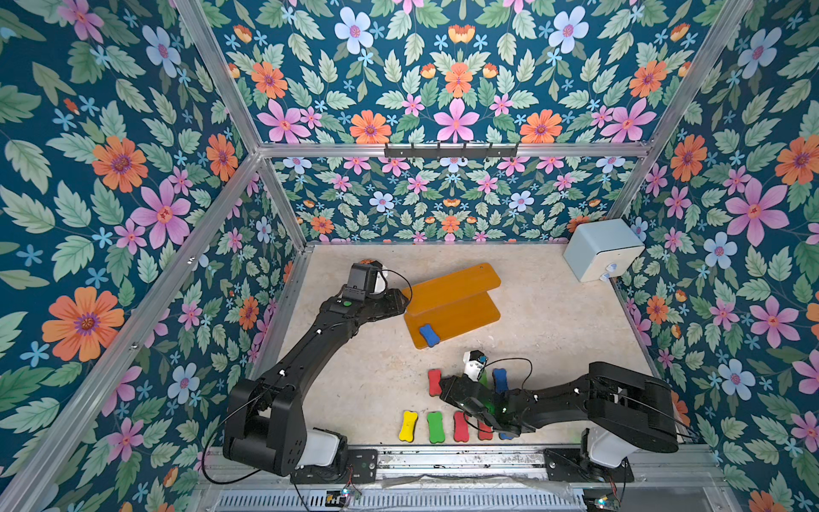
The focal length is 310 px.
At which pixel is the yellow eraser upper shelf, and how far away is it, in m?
(409, 419), 0.812 m
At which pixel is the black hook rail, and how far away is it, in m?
(413, 152), 0.936 m
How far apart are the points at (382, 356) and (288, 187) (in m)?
0.656
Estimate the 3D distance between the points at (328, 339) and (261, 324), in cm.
61.1
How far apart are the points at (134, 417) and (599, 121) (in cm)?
130.7
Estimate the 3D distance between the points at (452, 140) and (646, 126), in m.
0.561
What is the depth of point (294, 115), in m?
0.890
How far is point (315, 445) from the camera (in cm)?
57.0
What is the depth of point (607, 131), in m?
0.929
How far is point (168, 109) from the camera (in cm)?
66.7
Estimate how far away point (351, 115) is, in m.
0.890
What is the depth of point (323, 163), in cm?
100.5
